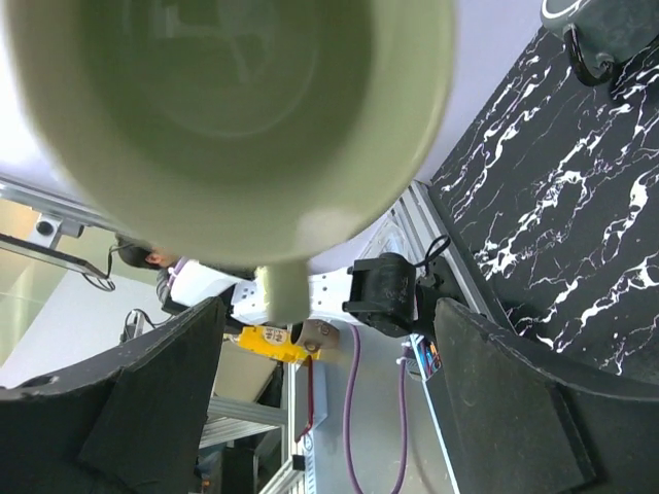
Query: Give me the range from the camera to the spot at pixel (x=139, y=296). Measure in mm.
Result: 2445 millimetres or so.
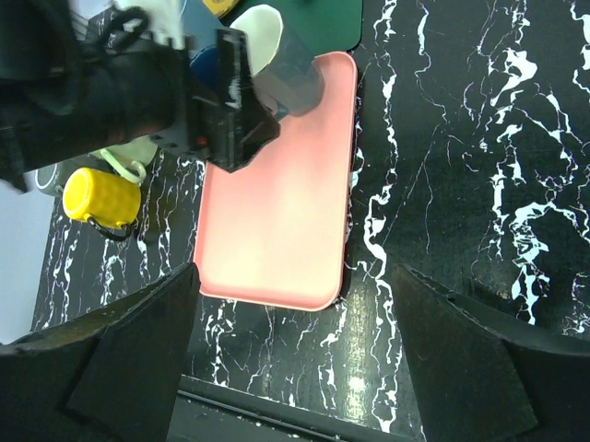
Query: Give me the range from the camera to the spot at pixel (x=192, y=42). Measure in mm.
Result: 238 millimetres or so.
